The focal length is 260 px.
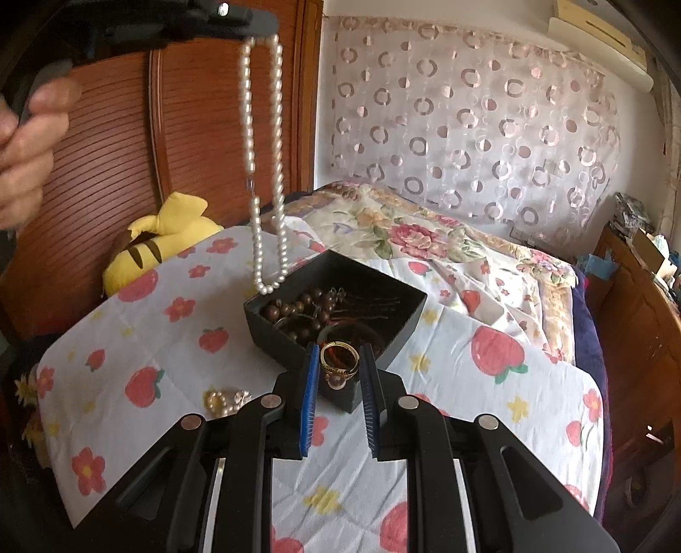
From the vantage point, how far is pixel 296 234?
78.2cm

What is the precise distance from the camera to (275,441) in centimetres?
6.6

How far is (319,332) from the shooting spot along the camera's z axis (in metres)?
0.259

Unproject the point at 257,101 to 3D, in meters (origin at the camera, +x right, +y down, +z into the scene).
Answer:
(-0.334, -0.763, 0.845)

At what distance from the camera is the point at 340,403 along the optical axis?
0.205m

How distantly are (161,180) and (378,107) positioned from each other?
1673mm

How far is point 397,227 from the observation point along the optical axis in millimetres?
1081

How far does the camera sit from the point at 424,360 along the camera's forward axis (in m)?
0.258

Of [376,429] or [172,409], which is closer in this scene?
[376,429]

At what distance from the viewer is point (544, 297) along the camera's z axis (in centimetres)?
76.8

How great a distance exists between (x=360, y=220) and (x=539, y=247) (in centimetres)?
147.9

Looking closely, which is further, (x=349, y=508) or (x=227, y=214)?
(x=227, y=214)

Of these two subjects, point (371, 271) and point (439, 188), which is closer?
point (371, 271)

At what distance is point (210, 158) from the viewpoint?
0.797 meters

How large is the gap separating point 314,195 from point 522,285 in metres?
1.025

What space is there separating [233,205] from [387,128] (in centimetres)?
138.6

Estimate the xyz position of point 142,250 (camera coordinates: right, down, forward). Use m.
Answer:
(-0.507, -0.093, 0.533)
